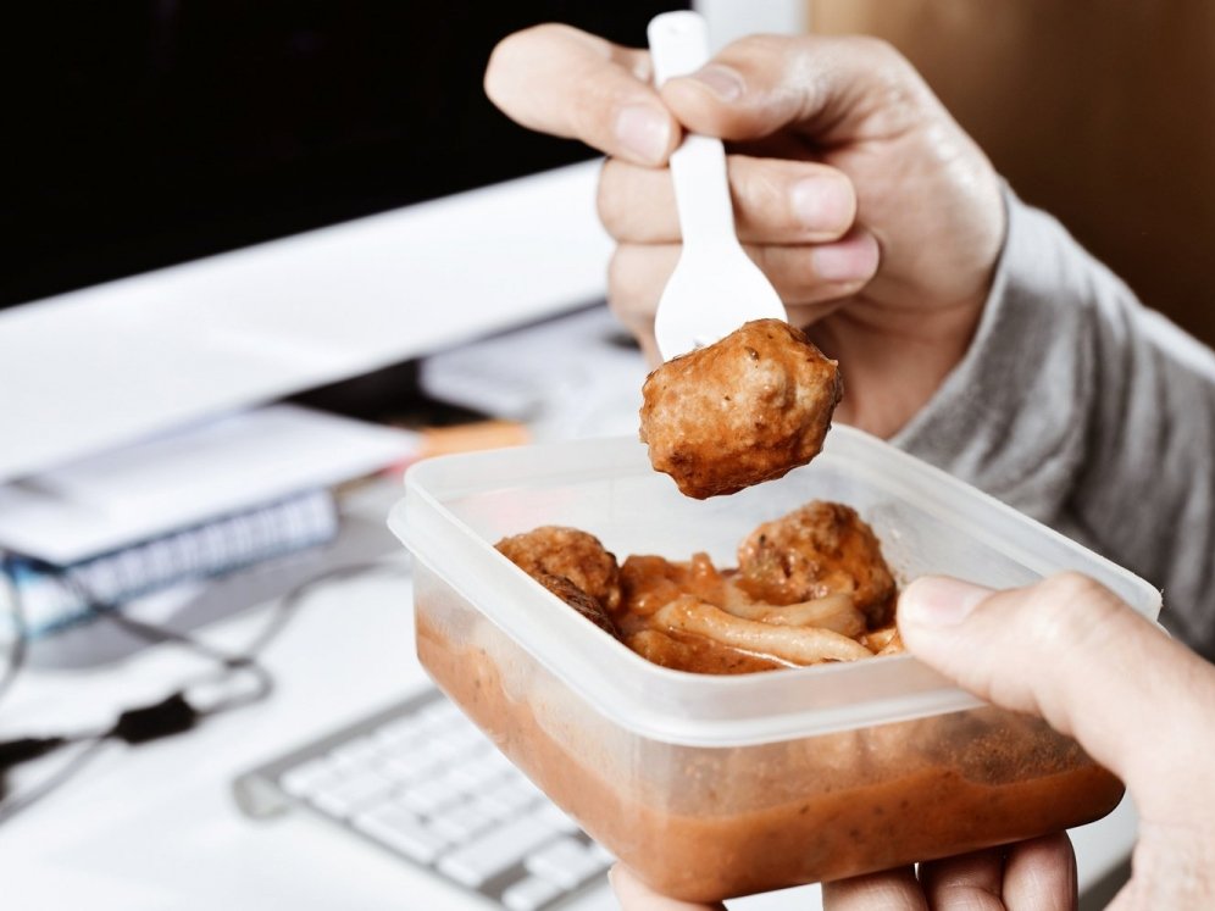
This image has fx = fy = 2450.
* **the brown fried meatball at (739, 409) length estimate:** 4 cm
* **the plastic food container at (737, 731) tip-to-tip length:** 13 cm
* **the white plastic spork at (703, 220) or the plastic food container at (737, 731) in front:** The plastic food container
